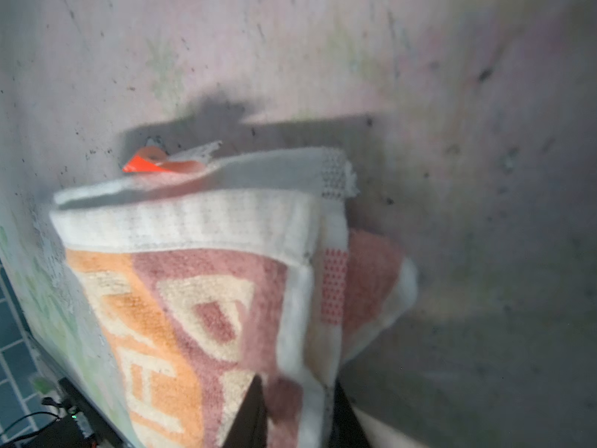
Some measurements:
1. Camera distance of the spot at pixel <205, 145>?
3.7 inches
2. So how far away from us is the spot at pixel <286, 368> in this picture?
2.9 inches
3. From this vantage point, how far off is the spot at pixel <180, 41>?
3.5 inches
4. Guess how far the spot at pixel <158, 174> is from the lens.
3.8 inches
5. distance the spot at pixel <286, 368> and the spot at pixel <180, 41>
4.3 inches
